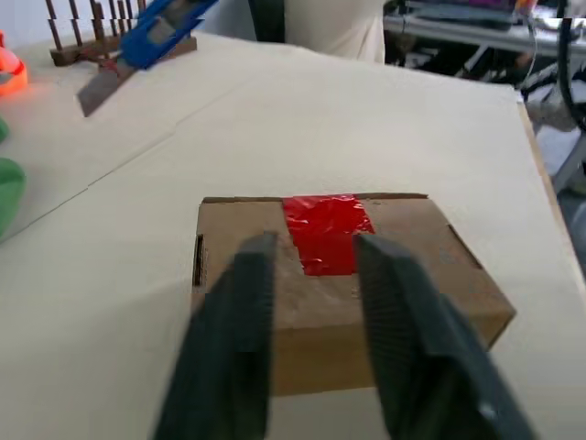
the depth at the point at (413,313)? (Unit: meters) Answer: 0.063
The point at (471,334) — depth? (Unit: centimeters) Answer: 6.2
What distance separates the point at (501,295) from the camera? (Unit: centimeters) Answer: 15.6
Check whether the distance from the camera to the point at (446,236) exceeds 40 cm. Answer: Nope
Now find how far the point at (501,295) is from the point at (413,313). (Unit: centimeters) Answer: 11.7
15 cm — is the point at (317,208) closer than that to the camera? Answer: Nope
